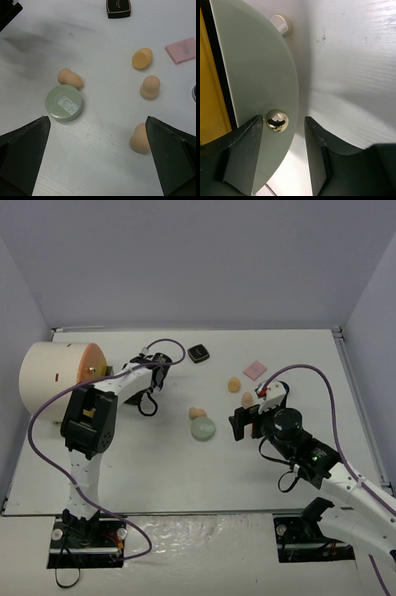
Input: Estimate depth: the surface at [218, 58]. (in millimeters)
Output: 119
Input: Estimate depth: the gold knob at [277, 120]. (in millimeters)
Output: 153
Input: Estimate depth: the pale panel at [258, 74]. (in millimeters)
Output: 137
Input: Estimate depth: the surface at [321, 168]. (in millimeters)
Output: 76
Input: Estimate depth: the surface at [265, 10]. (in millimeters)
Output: 203
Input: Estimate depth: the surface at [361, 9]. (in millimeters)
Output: 123
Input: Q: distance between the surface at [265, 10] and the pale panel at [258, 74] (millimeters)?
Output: 113
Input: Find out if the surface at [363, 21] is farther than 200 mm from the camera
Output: no
